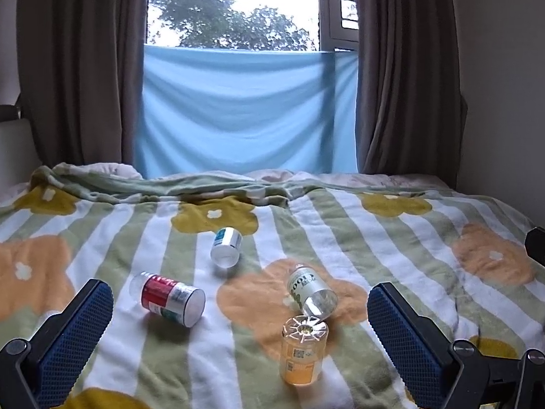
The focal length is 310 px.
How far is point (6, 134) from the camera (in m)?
0.937
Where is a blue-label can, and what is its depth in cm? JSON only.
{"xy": [224, 244], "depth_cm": 63.6}
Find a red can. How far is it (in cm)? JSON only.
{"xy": [169, 299], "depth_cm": 45.3}
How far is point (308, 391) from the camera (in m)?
0.332
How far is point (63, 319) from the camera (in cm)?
7.9
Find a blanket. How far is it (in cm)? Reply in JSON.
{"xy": [153, 367], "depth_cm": 36.4}
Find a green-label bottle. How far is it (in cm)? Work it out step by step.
Pixel: (310, 290)
Edges: (297, 306), (324, 282)
Span in the image = √((324 - 297)² + (306 - 282)²) = 36 px
Actual span ≈ 5.9 cm
Distance from the camera = focal length · actual span / span in the image = 310 · 5.9 / 36 = 50.8 cm
